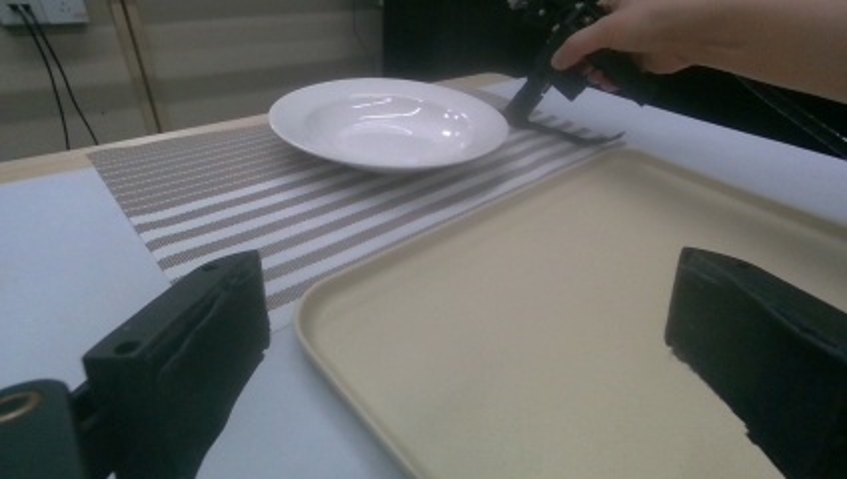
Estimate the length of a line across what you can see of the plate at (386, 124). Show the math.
Real size ≈ 20.7 cm
Edge pixels: (270, 124), (506, 124)
Size in pixels = 506 - 270 = 236 px
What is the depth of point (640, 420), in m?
0.197
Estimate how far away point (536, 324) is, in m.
0.241
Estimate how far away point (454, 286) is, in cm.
26.0
